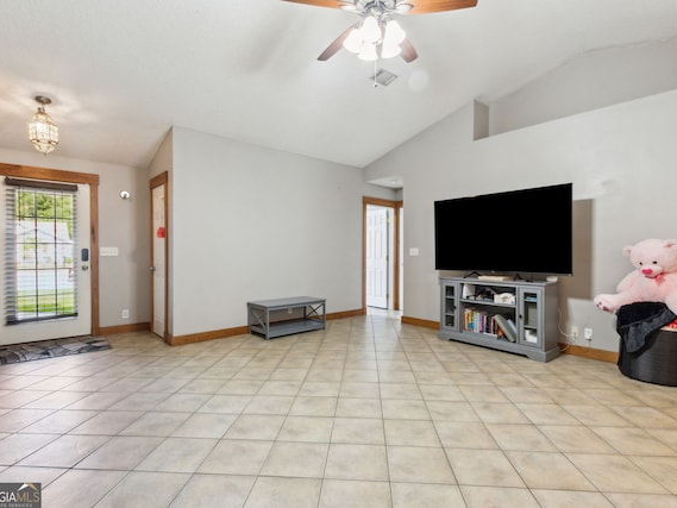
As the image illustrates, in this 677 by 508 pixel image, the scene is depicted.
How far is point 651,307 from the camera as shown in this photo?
2942 mm

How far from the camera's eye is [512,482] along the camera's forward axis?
5.66ft

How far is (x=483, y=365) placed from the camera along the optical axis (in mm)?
3498

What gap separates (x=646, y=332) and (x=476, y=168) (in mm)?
2561

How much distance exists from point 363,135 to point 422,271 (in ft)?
7.04

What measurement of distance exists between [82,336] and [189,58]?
12.3ft

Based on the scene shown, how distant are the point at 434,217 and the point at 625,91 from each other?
241 centimetres

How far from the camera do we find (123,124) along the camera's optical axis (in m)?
4.00

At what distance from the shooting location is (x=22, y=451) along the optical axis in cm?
206

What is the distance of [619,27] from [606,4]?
1.60ft

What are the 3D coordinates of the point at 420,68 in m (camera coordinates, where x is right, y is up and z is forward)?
(0.89, 2.01, 3.82)

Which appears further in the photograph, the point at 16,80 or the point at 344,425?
the point at 16,80

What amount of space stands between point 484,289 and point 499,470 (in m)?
2.72

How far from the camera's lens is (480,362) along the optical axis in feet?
11.9

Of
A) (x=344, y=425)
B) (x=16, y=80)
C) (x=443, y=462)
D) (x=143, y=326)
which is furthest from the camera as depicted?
(x=143, y=326)

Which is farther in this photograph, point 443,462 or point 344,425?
point 344,425

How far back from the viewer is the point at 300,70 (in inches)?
140

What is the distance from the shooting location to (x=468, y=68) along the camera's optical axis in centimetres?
394

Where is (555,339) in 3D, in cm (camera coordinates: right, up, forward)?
(233, -92, 377)

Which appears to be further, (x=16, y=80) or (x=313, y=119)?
(x=313, y=119)

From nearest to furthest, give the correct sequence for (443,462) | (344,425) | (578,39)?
(443,462)
(344,425)
(578,39)

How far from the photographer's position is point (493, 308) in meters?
4.42

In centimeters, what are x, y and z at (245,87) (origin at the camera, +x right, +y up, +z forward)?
(-95, 171, 367)
